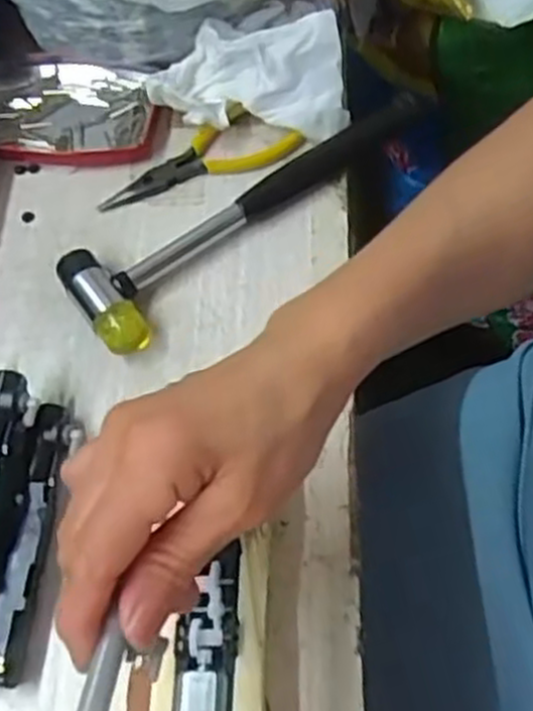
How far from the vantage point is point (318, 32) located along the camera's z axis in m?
0.440

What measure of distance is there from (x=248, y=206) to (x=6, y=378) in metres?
0.157

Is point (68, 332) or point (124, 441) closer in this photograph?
point (124, 441)

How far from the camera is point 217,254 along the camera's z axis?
43.3 centimetres

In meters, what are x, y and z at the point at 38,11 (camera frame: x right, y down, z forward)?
(-0.143, -0.215, 0.478)

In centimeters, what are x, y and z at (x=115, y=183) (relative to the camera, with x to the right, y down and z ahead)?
(-9.0, -10.4, 46.6)

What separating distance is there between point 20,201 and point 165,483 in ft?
0.947

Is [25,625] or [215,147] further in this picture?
[215,147]

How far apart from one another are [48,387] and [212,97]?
0.195 metres

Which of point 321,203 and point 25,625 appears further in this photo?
point 321,203

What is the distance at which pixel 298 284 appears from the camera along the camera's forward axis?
432 millimetres

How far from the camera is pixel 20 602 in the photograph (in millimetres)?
352

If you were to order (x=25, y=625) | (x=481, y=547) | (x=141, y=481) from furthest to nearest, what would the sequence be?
(x=481, y=547) → (x=25, y=625) → (x=141, y=481)

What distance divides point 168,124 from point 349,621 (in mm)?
316

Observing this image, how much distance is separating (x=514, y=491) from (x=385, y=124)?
0.745ft

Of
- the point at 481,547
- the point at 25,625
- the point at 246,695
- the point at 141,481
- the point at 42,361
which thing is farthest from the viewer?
the point at 481,547

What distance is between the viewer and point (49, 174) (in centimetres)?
47.8

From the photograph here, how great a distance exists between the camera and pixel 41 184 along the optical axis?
0.477m

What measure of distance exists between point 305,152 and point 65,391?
19.1 centimetres

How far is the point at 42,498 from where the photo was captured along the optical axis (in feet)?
1.215

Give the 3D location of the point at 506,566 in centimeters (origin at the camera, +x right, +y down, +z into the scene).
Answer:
(13.5, 11.6, 45.2)

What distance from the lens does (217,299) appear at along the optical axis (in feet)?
1.396

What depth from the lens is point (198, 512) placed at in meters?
0.251
